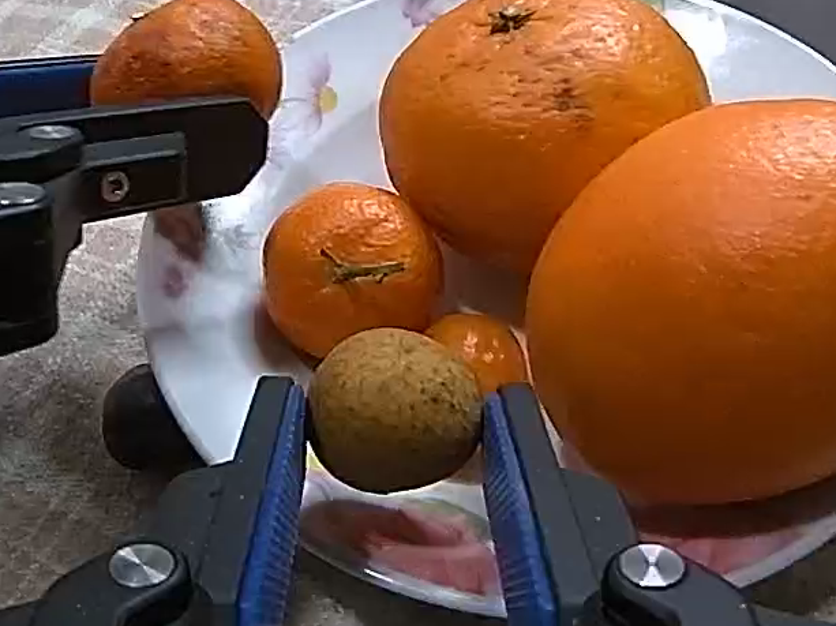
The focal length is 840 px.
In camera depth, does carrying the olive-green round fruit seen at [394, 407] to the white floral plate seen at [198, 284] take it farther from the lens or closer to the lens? farther
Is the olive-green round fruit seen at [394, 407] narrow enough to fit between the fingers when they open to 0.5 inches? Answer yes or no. no
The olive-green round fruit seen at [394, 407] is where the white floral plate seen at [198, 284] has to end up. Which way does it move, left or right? right
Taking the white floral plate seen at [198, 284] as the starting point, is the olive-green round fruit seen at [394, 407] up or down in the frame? down
